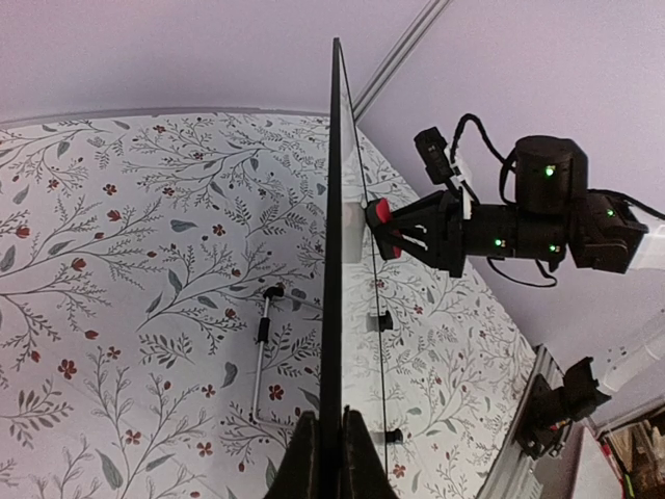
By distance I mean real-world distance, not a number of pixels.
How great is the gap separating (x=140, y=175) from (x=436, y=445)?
1.633 feet

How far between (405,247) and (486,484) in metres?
0.35

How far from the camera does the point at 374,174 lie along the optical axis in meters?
0.71

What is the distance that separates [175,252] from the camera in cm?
35.8

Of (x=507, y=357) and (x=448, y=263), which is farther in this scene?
(x=507, y=357)

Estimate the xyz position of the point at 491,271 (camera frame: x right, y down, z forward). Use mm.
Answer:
(369, 61, 745)

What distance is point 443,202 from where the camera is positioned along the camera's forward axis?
13.88 inches

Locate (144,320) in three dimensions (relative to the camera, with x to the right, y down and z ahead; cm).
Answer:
(-17.2, 7.1, 29.6)

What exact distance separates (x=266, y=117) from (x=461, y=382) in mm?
560

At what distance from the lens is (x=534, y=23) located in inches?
21.62

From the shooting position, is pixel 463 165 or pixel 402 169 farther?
pixel 402 169

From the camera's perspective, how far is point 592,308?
61.3 cm

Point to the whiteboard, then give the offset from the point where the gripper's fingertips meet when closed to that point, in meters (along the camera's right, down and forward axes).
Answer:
[335, 208], offset (0.002, -0.067, 0.050)

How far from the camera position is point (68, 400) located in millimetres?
213

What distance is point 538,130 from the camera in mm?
612

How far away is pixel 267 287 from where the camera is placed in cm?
40.0

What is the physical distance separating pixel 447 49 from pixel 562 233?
58.8 cm

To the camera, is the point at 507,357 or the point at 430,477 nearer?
the point at 430,477
